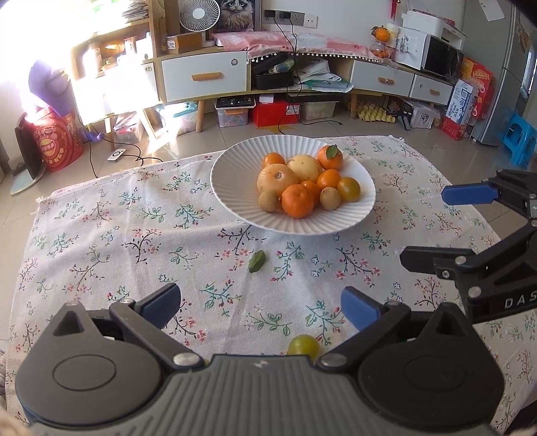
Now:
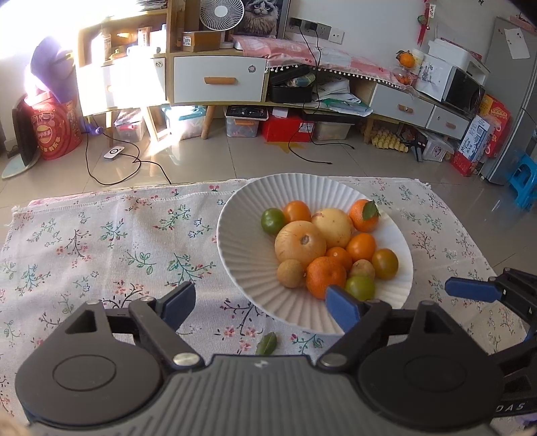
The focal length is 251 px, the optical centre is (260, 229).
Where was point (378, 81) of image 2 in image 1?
[354, 58]
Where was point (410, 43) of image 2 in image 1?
[383, 18]
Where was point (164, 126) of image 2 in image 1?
[161, 126]
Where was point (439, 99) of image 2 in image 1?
[418, 68]
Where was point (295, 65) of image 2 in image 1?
[274, 54]
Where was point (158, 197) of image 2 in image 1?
[163, 169]
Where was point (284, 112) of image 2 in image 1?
[270, 98]
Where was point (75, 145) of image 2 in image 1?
[78, 154]
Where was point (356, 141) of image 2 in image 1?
[343, 117]
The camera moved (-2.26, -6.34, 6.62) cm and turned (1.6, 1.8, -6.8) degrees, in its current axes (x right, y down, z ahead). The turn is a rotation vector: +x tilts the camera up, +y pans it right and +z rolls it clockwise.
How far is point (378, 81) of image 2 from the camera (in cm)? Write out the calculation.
Match in image 1: (354, 58)
Lens distortion: too large to triangulate
Depth ~ 93.7 cm
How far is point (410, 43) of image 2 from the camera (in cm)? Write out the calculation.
Match in image 1: (383, 18)
Lens distortion: too large to triangulate
Depth ~ 97.1 cm
